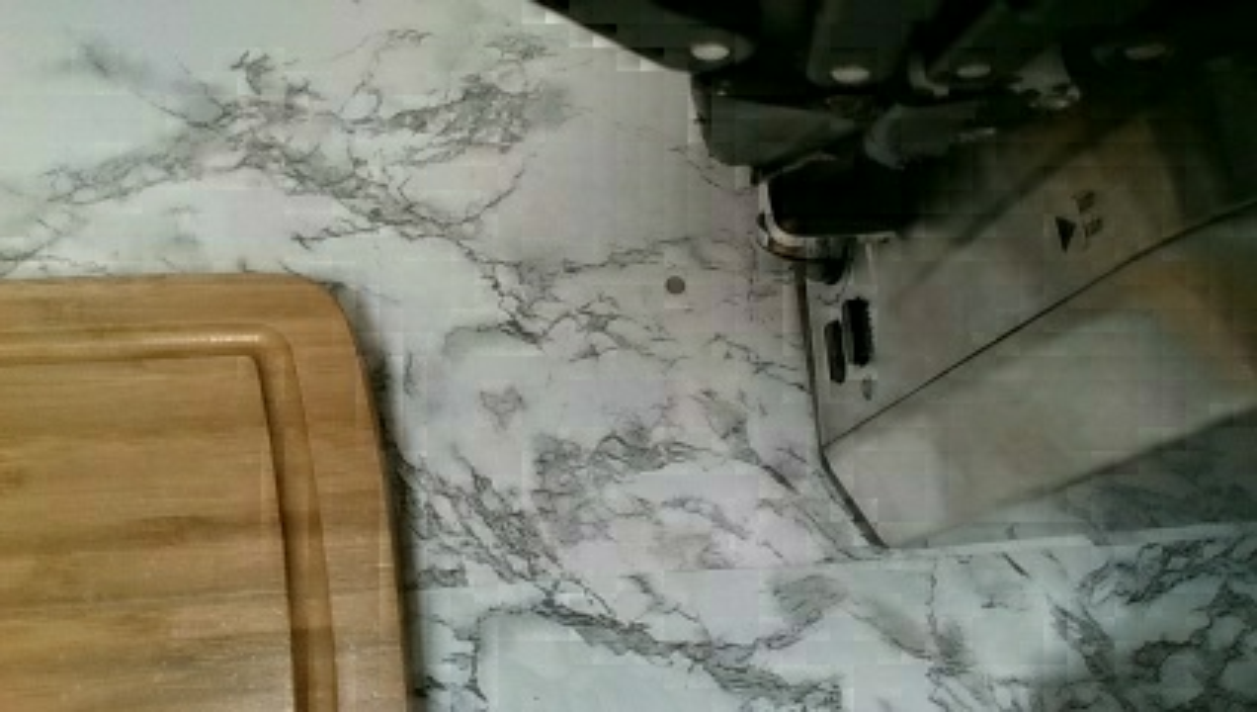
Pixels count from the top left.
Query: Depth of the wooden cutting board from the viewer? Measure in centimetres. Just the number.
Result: 23.0
